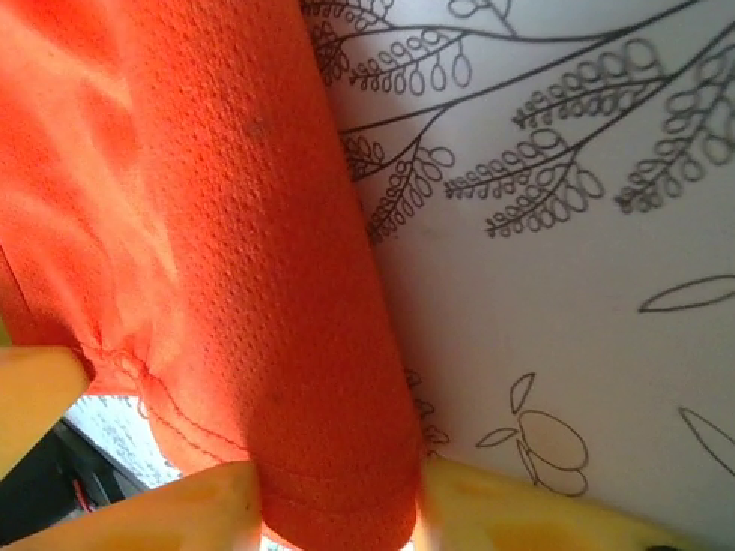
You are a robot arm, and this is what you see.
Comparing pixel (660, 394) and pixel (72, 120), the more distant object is pixel (72, 120).
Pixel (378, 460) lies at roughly 0.084 metres from the camera.
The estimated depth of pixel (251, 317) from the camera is 0.080 metres.
